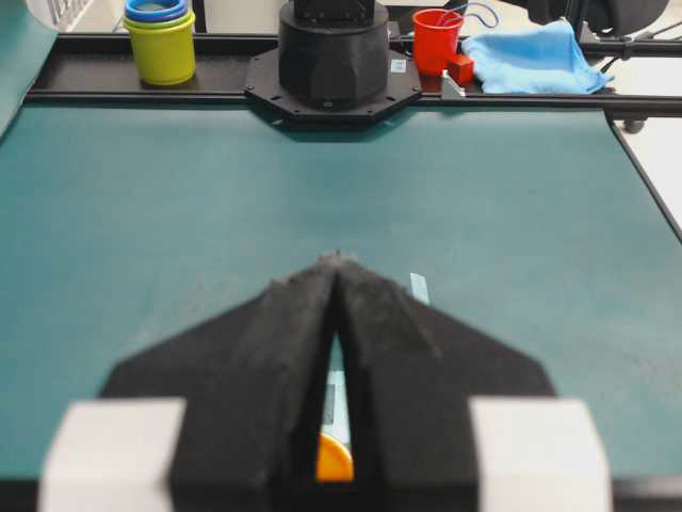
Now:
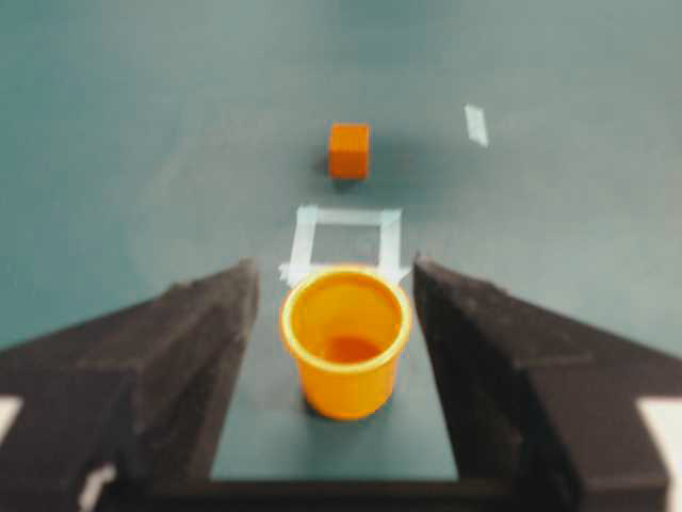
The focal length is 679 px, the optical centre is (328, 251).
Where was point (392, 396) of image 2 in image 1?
out of view
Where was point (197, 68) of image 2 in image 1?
[172, 231]
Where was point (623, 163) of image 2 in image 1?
[548, 324]
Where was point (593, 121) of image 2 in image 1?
[521, 284]
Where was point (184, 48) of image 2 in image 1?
[161, 212]
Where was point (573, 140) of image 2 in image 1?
[504, 302]
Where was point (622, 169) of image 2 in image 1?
[547, 328]
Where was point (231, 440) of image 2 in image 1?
out of view
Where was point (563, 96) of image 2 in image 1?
[495, 262]
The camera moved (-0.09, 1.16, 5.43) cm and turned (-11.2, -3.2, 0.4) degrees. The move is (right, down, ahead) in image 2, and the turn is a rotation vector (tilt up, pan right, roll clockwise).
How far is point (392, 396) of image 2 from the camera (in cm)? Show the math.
In image 1: out of view, so can't triangulate
Depth by eye ≈ 32.4 cm
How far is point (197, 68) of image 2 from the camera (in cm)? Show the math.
In image 1: (172, 231)
Lens distortion: small
With the camera's turn undone = (172, 231) rotated by (11.2, 3.2, -0.4) degrees = (208, 98)
Parallax in y = 98 - 68 = 30 px
Pixels from centre = 98 - 251 = -153 px
Depth = (focal length · move down - pixels from centre · move ahead) / parallax = (679 · 1.16 - (-153) · 5.43) / 30 = (787.64 - (-830.79)) / 30 = 1618.43 / 30 = 53.9 cm
